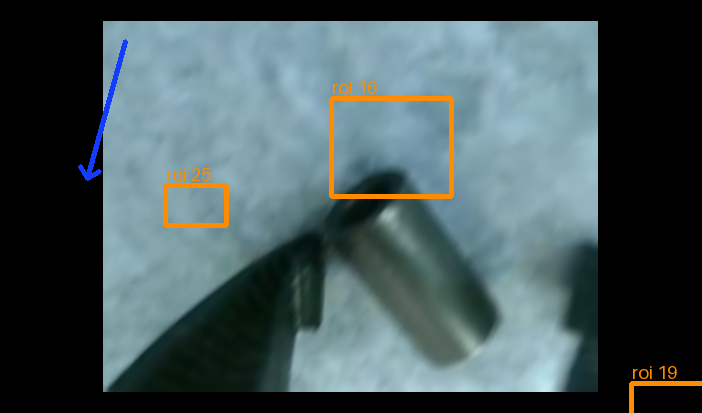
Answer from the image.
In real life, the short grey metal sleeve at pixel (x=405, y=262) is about 0.04 m long.
